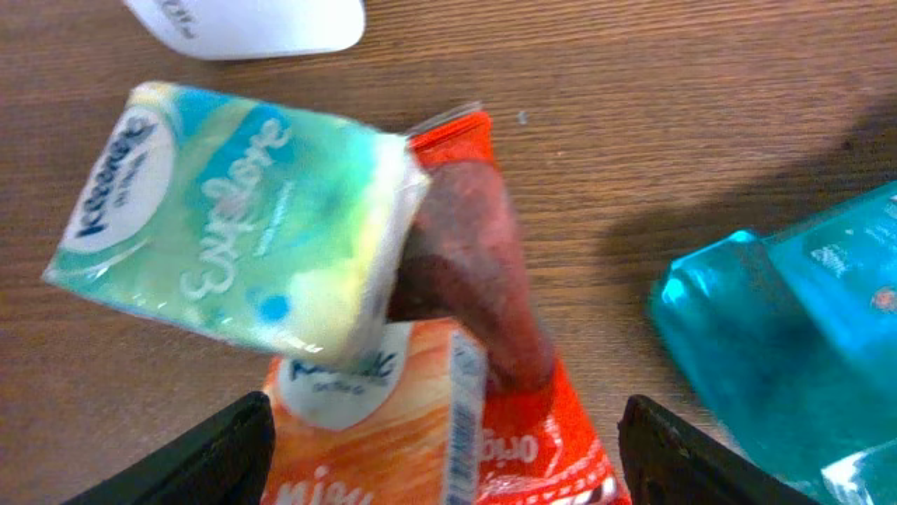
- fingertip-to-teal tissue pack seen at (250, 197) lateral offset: Left by 4.1 centimeters
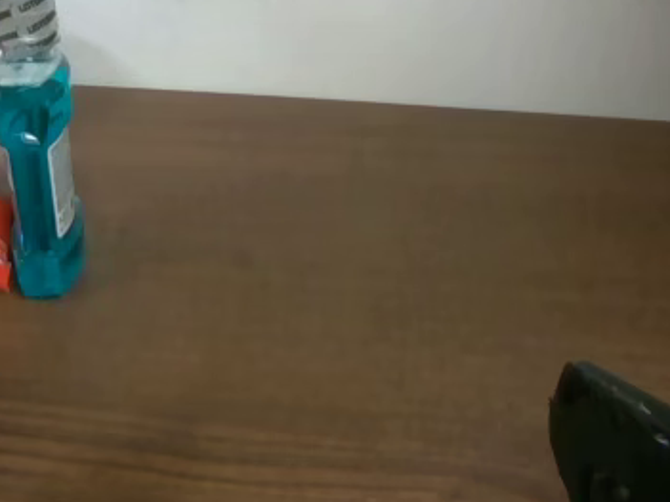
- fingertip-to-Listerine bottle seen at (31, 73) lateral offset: Left by 10.7 centimeters
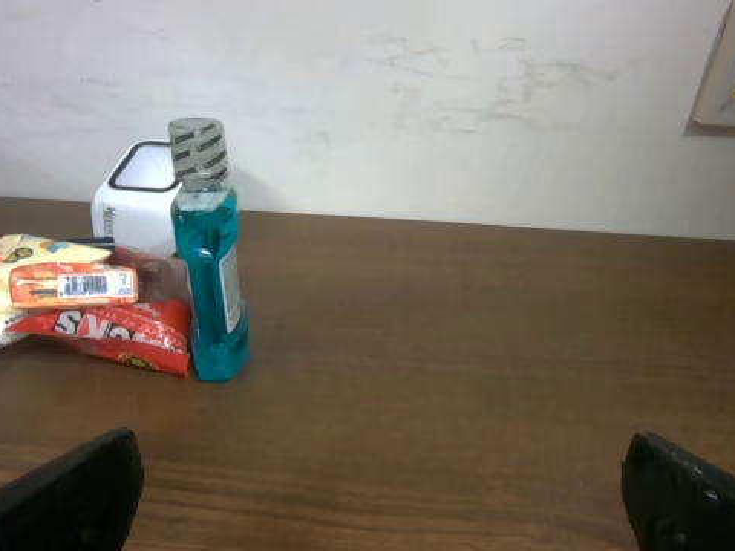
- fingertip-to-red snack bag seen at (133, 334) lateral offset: Left by 17.4 centimeters
